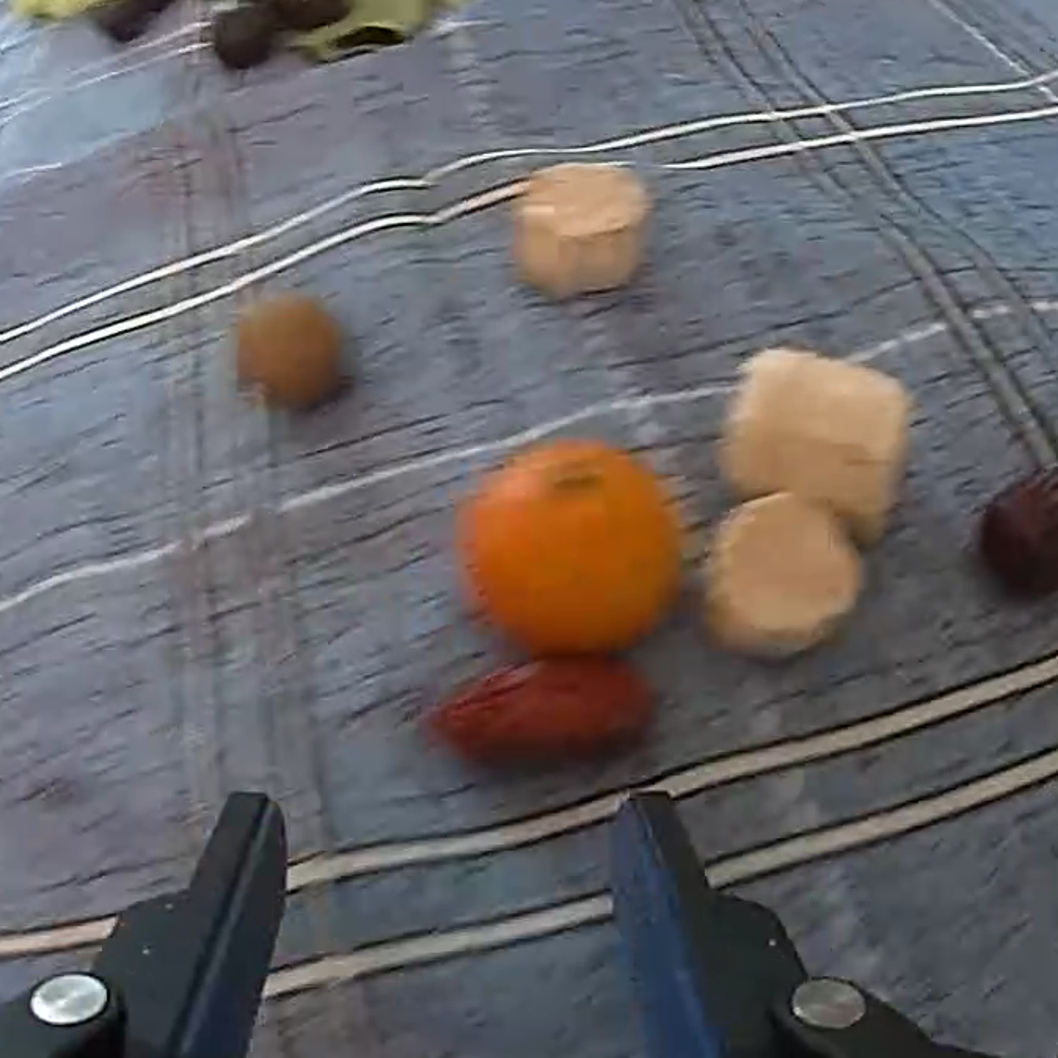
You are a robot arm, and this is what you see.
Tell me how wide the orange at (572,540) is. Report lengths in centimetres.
about 3.2 centimetres
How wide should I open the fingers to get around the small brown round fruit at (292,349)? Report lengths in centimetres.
about 2.1 centimetres
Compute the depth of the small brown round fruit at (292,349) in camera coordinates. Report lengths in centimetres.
about 18.0 centimetres
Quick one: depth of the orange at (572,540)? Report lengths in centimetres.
about 13.4 centimetres
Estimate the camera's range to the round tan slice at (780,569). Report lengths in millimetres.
about 137 millimetres
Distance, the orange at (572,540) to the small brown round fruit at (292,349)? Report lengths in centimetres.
about 7.6 centimetres
